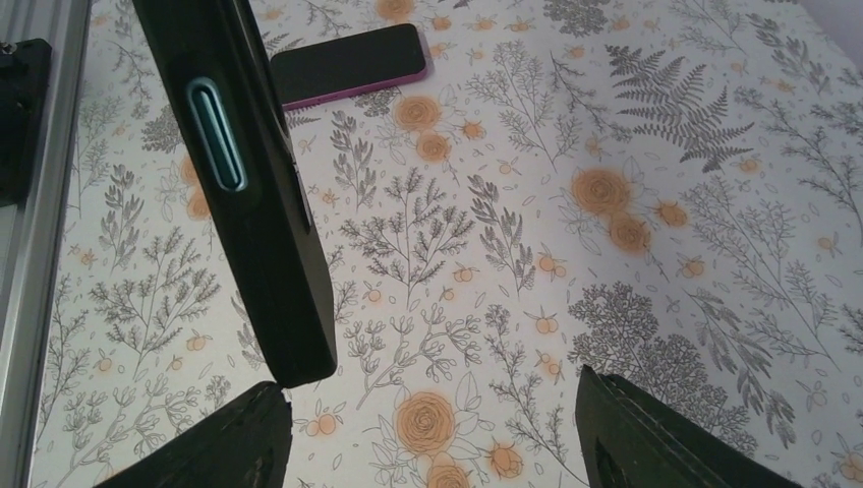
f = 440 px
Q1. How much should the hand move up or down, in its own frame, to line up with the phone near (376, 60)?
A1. The gripper should go 55 millimeters up.

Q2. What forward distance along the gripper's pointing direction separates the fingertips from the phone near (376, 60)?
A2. 374 millimeters ahead.

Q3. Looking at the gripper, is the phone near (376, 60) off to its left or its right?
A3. Hmm, left.

